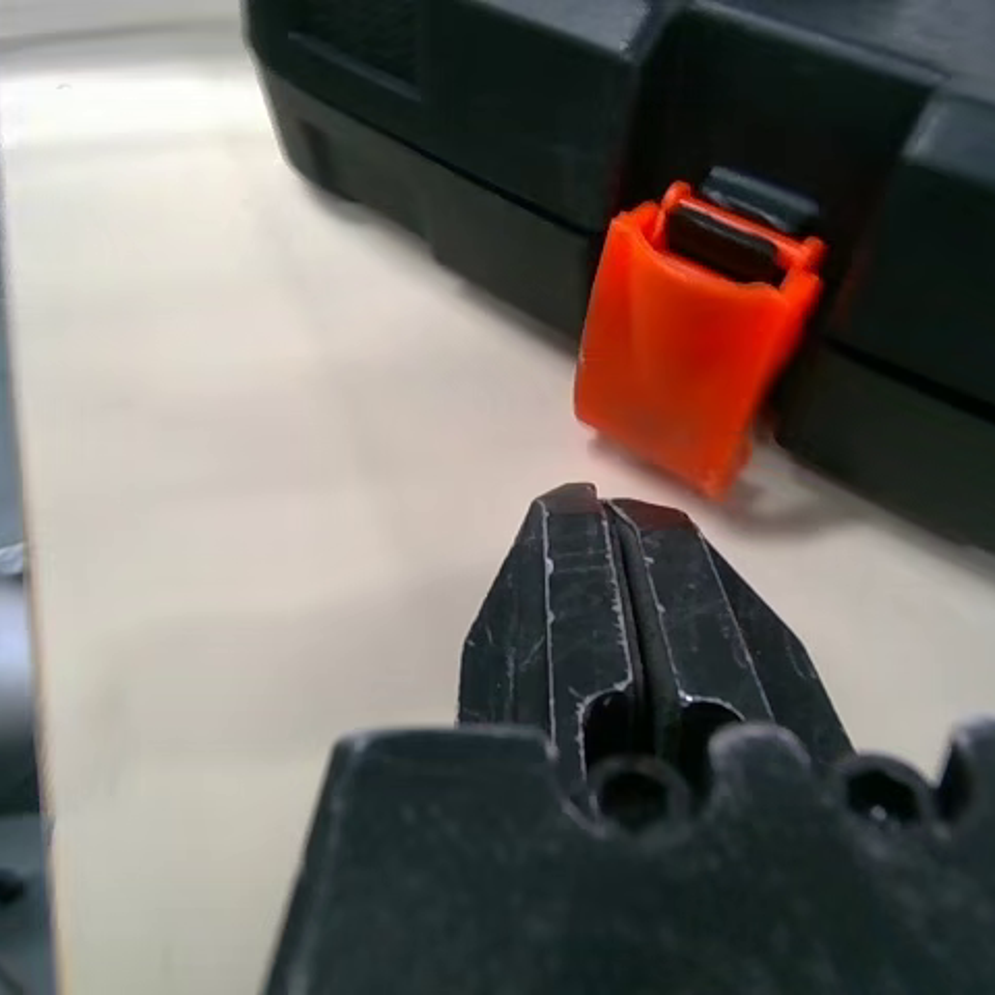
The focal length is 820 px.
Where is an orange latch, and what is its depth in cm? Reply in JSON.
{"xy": [703, 299], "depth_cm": 10.4}
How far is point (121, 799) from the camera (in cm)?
10.1
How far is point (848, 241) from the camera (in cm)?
10.7
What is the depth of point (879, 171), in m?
0.10
